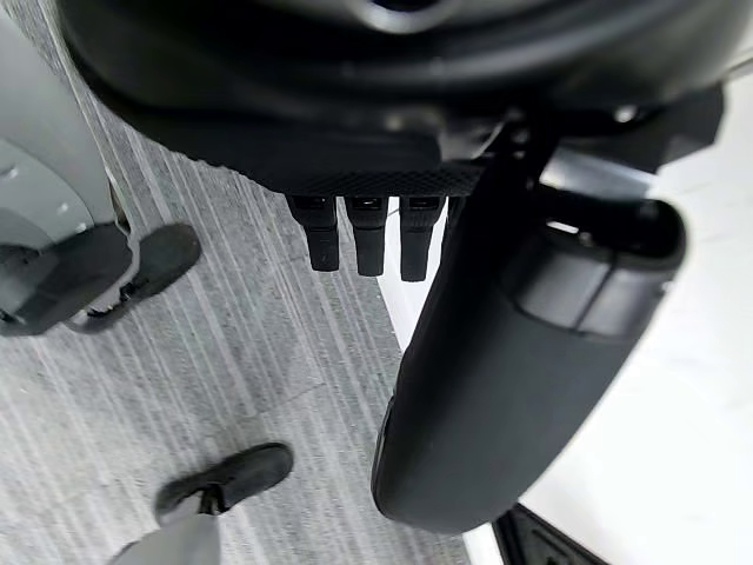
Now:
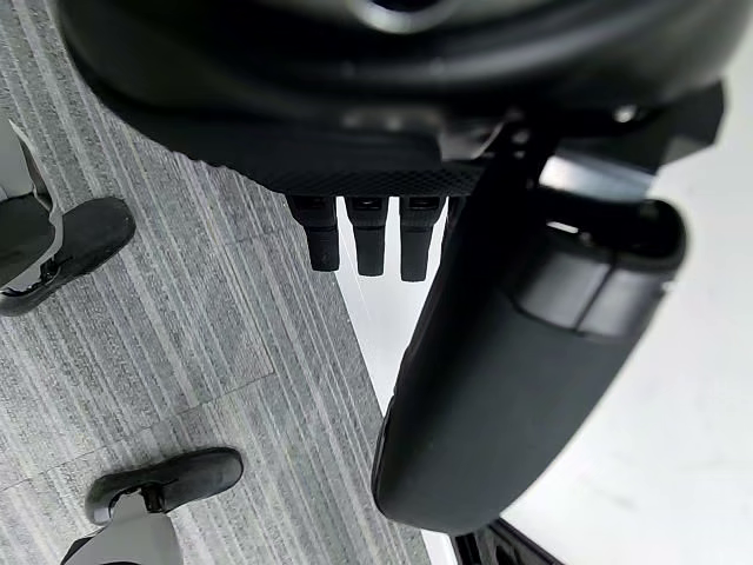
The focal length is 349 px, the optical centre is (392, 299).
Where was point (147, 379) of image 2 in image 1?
[211, 390]
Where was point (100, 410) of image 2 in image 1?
[169, 420]
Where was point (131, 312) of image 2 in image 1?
[197, 328]
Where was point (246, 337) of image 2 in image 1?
[299, 349]
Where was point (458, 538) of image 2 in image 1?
[506, 548]
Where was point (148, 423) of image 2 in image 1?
[212, 431]
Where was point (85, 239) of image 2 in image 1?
[158, 262]
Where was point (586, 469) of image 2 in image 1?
[653, 482]
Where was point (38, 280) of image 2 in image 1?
[117, 302]
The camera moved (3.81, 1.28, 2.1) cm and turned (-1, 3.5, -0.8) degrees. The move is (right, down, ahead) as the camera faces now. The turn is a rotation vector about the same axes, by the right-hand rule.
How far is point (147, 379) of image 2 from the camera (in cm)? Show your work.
Same point in image 1: (211, 390)
Lens distortion: small
Corrected for the turn = (211, 390) rotated by (1, -3.5, 0.8) degrees = (183, 384)
Parallax in x = 183 - 147 = 36 px
Pixels from centre = 183 - 392 = -209 px
Depth = (focal length * move right - pixels from centre * move ahead) / parallax = (349 * 3.81 - (-209) * 2.1) / 36 = (1329.69 - (-438.9)) / 36 = 1768.59 / 36 = 49.1 cm
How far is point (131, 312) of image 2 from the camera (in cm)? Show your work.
Same point in image 1: (197, 328)
Lens distortion: small
Corrected for the turn = (197, 328) rotated by (1, -3.5, 0.8) degrees = (168, 320)
Parallax in x = 168 - 131 = 37 px
Pixels from centre = 168 - 392 = -224 px
Depth = (focal length * move right - pixels from centre * move ahead) / parallax = (349 * 3.81 - (-224) * 2.1) / 37 = (1329.69 - (-470.4)) / 37 = 1800.09 / 37 = 48.7 cm
